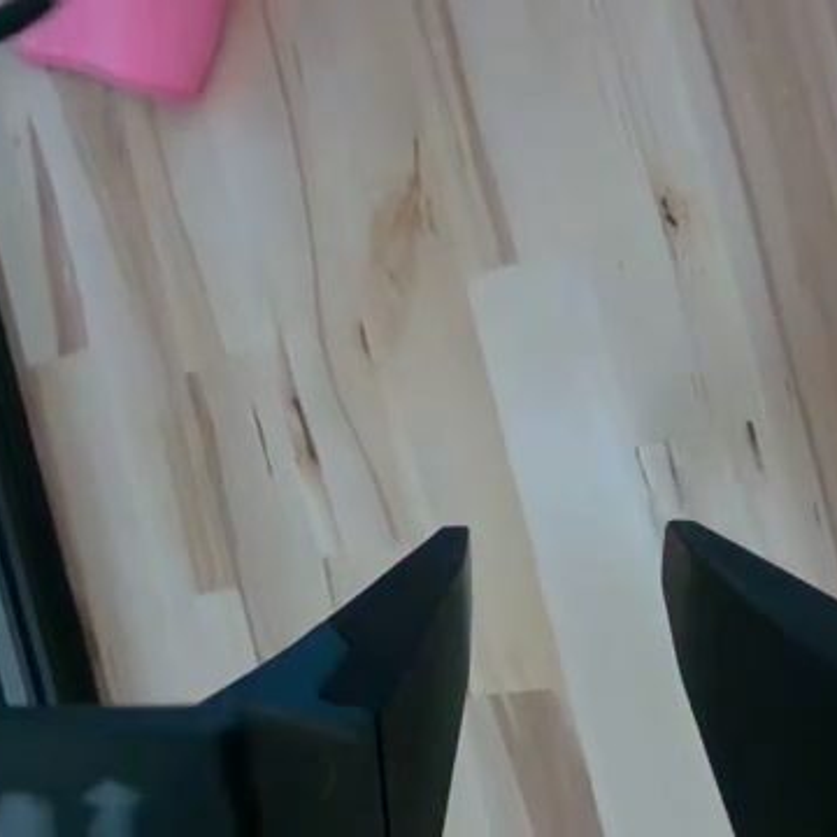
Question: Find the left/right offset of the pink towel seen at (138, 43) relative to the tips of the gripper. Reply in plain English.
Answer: I need to move sideways to line up with the pink towel, and the move is 147 mm to the left.

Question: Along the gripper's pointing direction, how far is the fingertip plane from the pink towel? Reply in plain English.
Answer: In the pointing direction, the distance still to close between the jaws and the pink towel is 221 mm.

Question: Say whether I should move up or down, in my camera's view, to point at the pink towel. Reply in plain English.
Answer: As shown by the wrist cam, the gripper reaches the pink towel in aim by moving up.

